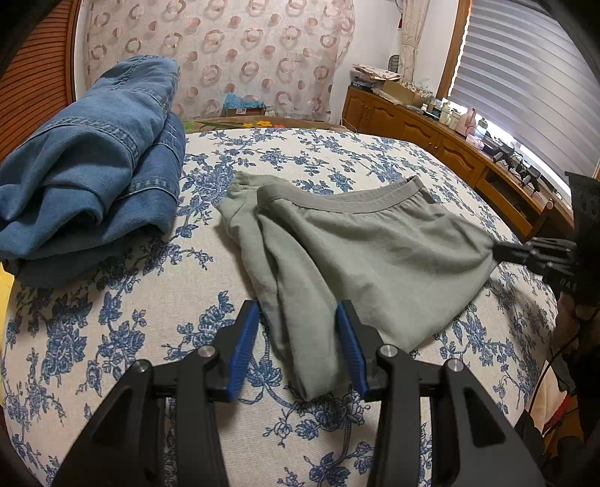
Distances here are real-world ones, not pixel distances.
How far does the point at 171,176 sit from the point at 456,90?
2.180 meters

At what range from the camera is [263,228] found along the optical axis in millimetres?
141

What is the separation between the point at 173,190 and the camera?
0.153 metres

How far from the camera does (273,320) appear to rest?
119 mm

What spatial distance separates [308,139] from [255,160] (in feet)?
0.383

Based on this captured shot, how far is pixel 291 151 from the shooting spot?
0.928ft

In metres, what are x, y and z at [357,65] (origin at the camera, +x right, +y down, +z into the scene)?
(0.547, -1.697, 1.580)

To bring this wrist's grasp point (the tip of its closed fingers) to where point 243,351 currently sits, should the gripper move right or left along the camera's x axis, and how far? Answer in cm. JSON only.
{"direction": "left", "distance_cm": 2.1}

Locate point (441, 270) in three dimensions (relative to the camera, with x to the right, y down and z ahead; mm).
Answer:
(112, 17, 154)

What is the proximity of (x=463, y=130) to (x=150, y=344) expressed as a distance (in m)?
1.823

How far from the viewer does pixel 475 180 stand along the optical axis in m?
0.994

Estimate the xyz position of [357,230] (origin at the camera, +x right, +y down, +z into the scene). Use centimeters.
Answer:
(4.1, -1.2, 15.7)

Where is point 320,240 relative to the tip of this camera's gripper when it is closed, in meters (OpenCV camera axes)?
(0.013, -0.040, 0.006)

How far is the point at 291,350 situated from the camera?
0.345 ft

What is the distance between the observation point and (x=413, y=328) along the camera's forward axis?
0.391 feet

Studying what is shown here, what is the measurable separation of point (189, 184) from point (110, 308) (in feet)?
0.459

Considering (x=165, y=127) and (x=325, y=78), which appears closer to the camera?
(x=165, y=127)

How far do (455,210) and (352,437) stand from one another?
0.307 metres

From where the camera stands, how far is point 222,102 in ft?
5.165

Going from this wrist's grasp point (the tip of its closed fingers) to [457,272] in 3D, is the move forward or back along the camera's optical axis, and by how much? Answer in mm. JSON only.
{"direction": "forward", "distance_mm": 26}

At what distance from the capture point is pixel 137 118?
0.122 m

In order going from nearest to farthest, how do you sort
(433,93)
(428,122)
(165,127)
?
1. (165,127)
2. (428,122)
3. (433,93)

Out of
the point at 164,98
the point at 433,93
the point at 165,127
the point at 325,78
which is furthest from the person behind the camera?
the point at 325,78

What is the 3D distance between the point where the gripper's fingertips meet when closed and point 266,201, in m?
0.071

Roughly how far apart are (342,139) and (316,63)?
1.856 meters

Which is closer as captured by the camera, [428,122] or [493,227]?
[493,227]

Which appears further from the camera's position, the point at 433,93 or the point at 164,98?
the point at 433,93
